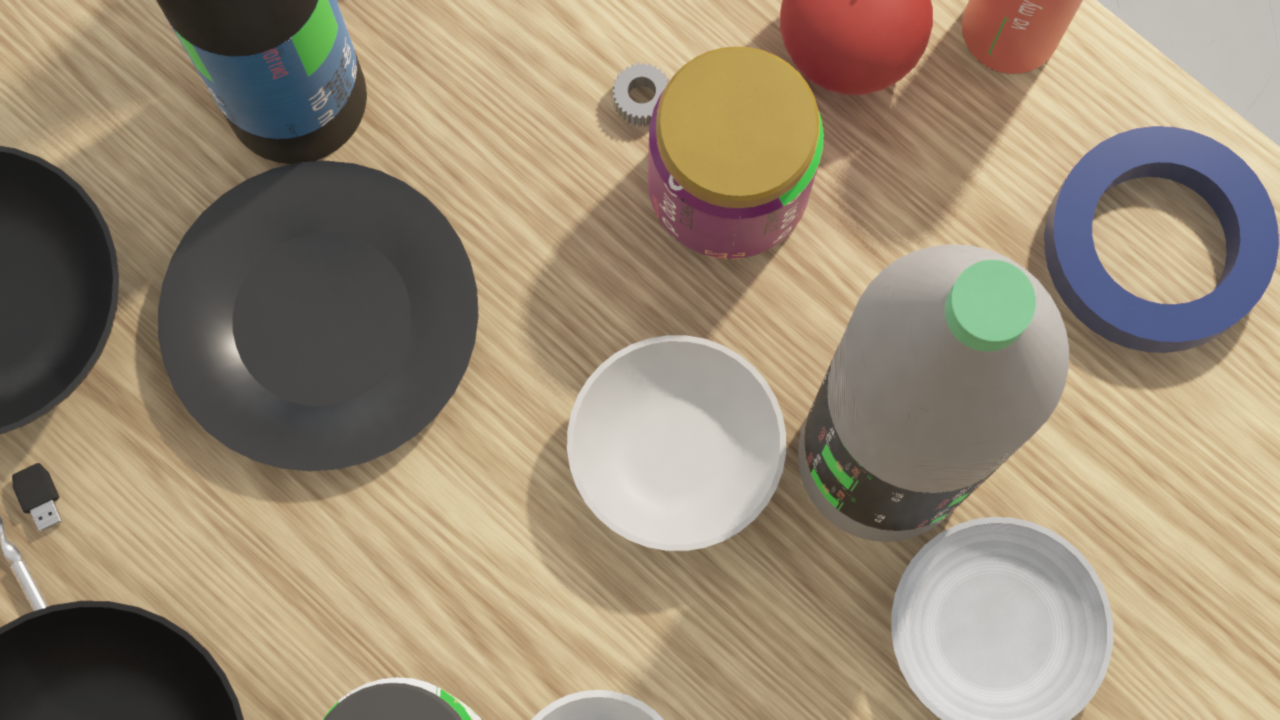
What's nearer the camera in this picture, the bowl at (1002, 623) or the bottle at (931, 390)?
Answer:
the bottle
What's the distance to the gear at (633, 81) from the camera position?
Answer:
around 1.023 m
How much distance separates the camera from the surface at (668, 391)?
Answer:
around 0.990 m
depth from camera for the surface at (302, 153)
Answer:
around 1.008 m
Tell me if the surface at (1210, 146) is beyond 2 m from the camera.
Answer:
no
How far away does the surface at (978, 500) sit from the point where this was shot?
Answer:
around 0.983 m
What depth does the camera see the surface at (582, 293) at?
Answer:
around 1.007 m
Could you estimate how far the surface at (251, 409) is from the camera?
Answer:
around 0.982 m
